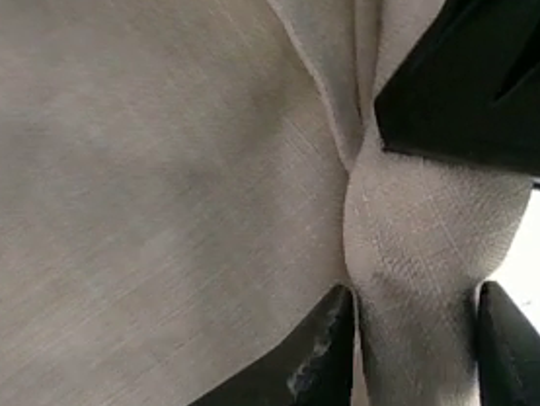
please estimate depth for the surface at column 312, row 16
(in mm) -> Looks like 162 mm.
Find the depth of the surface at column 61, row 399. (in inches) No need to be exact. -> Depth: 6 in.
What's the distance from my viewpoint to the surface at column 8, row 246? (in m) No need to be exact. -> Maybe 0.15 m.
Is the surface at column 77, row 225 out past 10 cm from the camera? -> yes
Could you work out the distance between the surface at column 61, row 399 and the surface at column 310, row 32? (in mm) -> roughly 87 mm
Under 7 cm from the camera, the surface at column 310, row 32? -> no
